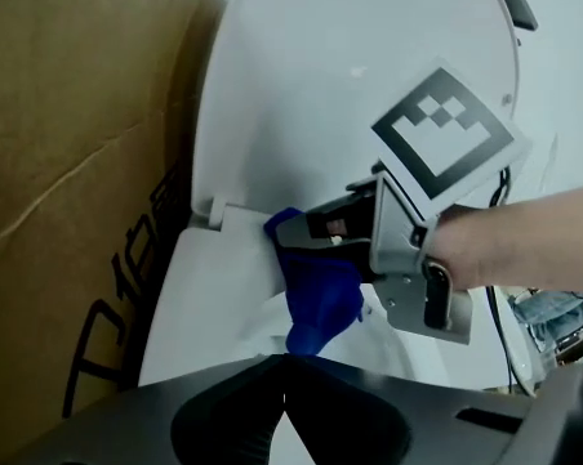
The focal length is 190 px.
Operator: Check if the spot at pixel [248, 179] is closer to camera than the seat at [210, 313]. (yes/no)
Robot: No.
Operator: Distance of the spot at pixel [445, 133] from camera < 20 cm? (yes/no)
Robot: Yes.
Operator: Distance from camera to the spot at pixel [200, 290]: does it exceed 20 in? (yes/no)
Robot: No.
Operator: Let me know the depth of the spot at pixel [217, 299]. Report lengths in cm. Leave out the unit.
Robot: 16.5
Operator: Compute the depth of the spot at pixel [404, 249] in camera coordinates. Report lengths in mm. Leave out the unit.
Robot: 93
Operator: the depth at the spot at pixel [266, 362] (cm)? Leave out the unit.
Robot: 8.6
